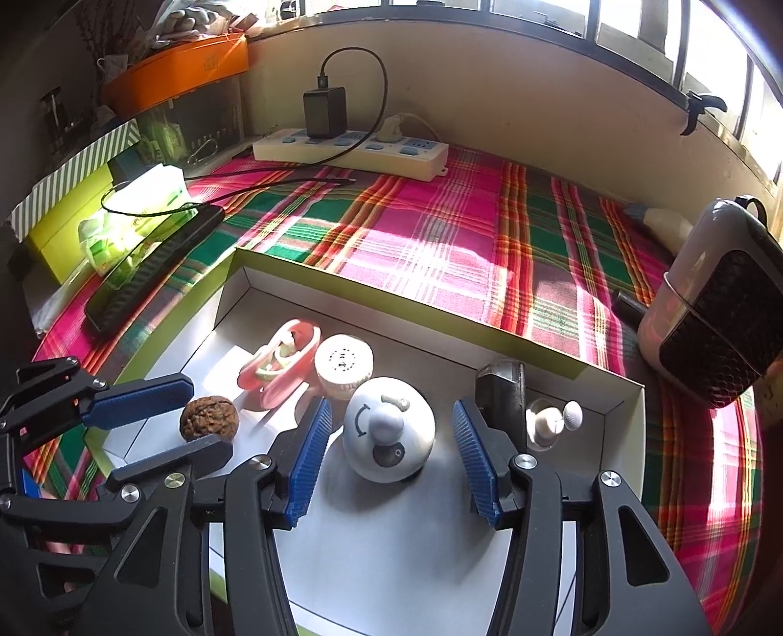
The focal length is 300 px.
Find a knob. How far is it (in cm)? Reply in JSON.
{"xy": [389, 436], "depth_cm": 11.1}
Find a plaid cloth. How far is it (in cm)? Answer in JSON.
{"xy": [465, 235], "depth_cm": 23.0}
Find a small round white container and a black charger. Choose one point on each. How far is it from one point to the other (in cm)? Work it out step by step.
Small round white container: at (343, 365), depth ~ 13.4 cm
Black charger: at (325, 113), depth ~ 28.6 cm
Gap across the image ~ 27.6 cm
Depth gap = 28.6 - 13.4 = 15.2 cm
Total distance = sqrt(gap across the image**2 + depth gap**2) = sqrt(27.6**2 + 15.2**2) = 31.5 cm
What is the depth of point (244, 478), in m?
0.07
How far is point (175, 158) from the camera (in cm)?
31.7
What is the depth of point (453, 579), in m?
0.09
